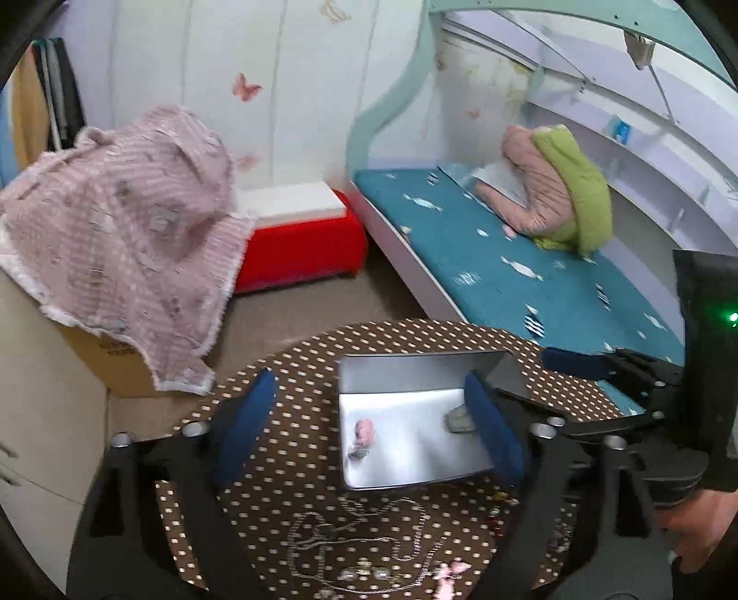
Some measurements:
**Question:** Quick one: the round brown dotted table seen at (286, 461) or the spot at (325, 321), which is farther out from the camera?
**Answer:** The spot at (325, 321)

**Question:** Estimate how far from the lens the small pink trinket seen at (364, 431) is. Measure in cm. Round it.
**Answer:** About 21 centimetres

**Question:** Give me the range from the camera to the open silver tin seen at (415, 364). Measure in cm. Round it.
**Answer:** About 21 centimetres

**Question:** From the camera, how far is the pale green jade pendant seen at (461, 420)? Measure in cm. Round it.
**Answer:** About 23 centimetres

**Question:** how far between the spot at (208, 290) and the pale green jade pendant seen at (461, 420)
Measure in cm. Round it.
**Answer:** About 87 centimetres

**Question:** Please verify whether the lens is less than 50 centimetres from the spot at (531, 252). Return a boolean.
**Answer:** False

